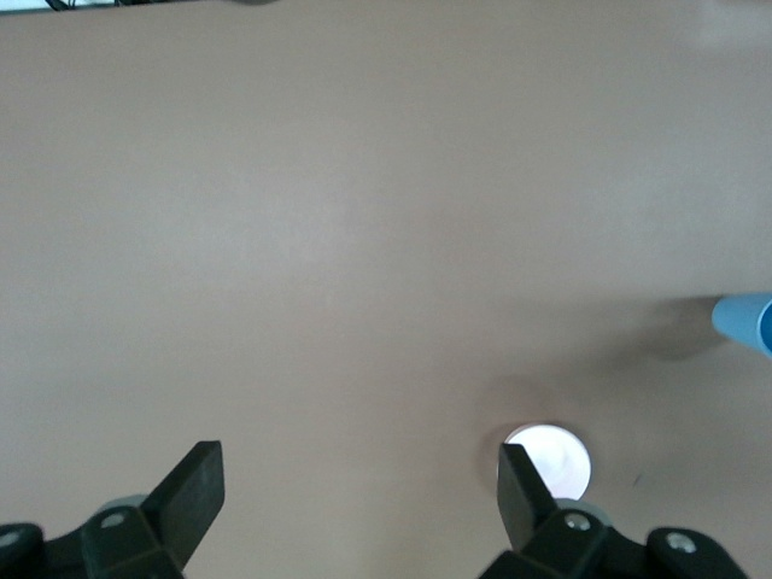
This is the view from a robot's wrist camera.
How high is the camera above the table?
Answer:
64.3 cm.
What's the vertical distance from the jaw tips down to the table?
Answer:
48.4 cm.
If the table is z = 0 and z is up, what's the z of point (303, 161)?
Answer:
0.0 cm.
